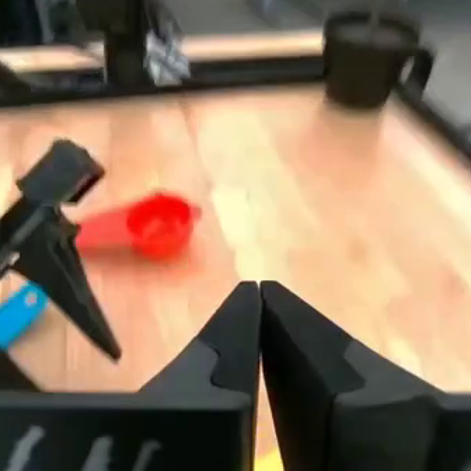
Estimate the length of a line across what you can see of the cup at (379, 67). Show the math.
True size: about 10.5 cm
Edge pixels: (379, 18), (379, 107)
Size in pixels = 107 - 18 = 89 px
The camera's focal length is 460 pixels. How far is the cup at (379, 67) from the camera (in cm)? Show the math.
Distance from the camera = focal length * true size / size in pixels = 460 * 10.5 / 89 = 54.3 cm
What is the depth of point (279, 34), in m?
2.929
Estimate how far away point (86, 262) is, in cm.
38.4
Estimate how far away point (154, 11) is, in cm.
57.7
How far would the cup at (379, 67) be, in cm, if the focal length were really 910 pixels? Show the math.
Distance from the camera = focal length * true size / size in pixels = 910 * 10.5 / 89 = 107.4 cm
